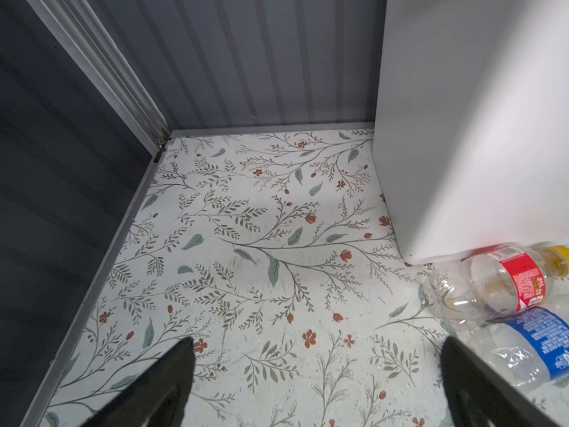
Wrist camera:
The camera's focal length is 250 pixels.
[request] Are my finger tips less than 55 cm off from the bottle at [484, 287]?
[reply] yes
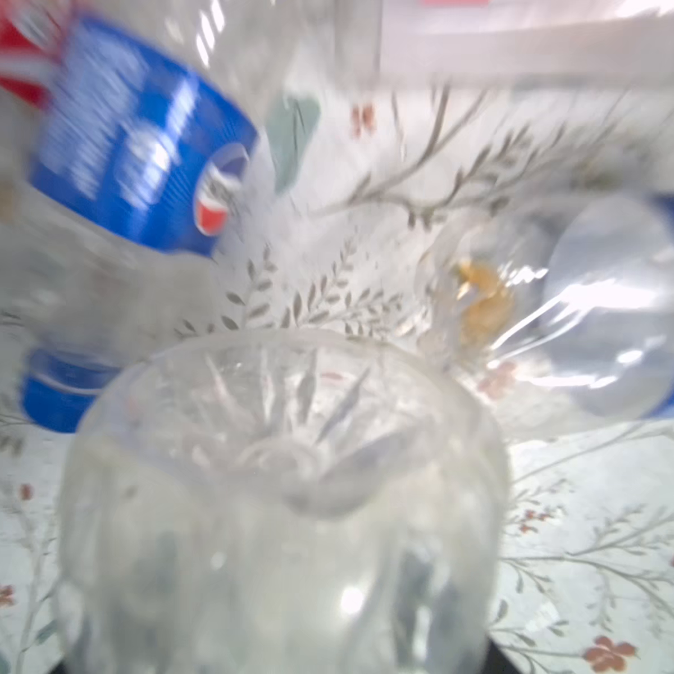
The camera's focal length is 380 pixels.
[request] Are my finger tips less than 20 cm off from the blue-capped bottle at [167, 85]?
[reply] yes
